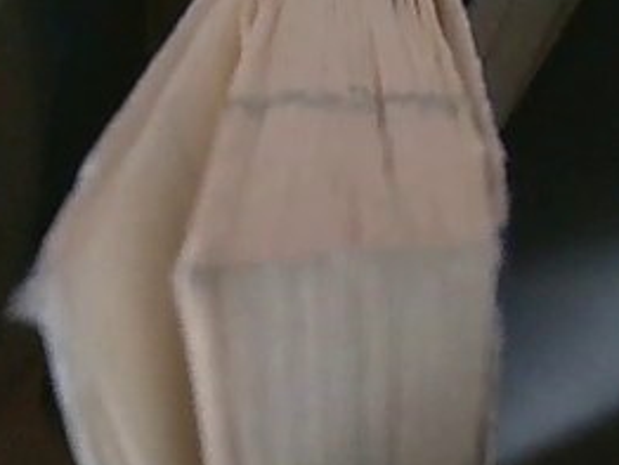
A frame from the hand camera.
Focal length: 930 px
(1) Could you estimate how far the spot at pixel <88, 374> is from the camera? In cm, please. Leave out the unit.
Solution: 5.2
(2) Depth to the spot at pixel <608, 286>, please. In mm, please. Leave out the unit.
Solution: 206
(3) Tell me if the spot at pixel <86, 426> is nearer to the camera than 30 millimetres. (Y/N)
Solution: N
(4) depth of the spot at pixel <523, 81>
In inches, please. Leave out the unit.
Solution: 8.9
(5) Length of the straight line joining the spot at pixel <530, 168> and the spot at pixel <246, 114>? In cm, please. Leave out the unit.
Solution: 17.1
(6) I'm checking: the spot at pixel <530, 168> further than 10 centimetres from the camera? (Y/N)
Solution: Y
